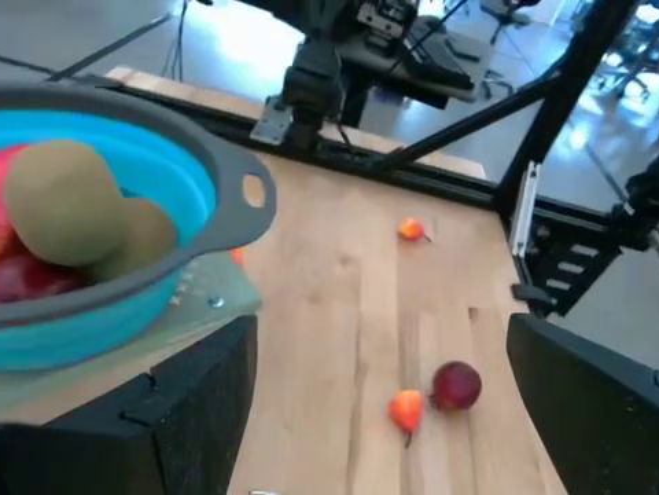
(1) Swinging the camera right or left: which one points it more at the tan-green oval fruit located at (63, 197)?
Solution: Left
(2) With a left-right mirroring error, which side of the gripper would the tan-green oval fruit located at (63, 197) show up on in the camera image, right or left?
Solution: Right
